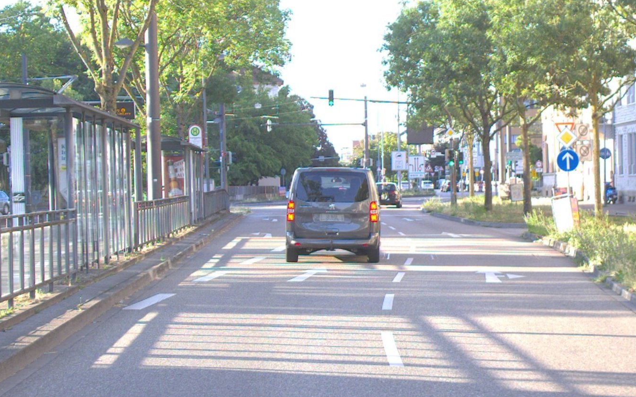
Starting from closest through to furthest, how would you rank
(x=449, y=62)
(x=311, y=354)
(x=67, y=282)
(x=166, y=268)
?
(x=311, y=354) < (x=67, y=282) < (x=166, y=268) < (x=449, y=62)

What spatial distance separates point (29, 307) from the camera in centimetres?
1649

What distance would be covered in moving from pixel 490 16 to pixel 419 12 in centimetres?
1275

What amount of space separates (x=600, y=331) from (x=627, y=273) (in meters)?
7.99

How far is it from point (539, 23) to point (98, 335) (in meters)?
31.3

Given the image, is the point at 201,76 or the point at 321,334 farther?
the point at 201,76

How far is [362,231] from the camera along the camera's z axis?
30.9 metres

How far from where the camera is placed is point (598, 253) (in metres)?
32.0

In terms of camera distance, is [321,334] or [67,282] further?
[67,282]

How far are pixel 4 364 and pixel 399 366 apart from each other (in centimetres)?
331

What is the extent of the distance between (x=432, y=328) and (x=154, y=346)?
11.3ft

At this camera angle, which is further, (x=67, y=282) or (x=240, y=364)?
(x=67, y=282)

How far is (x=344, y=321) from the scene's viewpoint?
1775cm

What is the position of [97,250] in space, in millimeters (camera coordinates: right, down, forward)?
(-3198, 751, 23583)

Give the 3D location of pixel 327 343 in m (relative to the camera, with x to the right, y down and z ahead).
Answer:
(0.09, 1.37, 15.46)

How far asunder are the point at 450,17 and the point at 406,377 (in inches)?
2149

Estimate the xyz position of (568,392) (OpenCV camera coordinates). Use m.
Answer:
(1.87, 1.43, 12.13)

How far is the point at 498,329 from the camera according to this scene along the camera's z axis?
17.0 meters

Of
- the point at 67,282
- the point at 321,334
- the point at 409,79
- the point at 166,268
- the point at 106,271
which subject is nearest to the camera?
the point at 321,334

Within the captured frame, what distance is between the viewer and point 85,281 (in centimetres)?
2075

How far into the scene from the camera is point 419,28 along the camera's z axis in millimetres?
66943

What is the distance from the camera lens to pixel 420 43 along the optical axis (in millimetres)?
66716

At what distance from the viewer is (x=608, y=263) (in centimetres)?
2780
